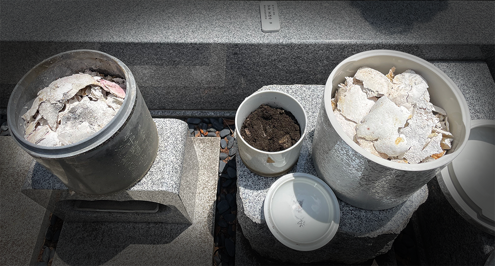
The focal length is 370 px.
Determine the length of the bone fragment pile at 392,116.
18.5 centimeters
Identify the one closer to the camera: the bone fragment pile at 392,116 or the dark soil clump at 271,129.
The bone fragment pile
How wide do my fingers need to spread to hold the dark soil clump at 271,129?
9.7 centimeters
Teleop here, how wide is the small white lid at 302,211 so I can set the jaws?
11.5 centimeters
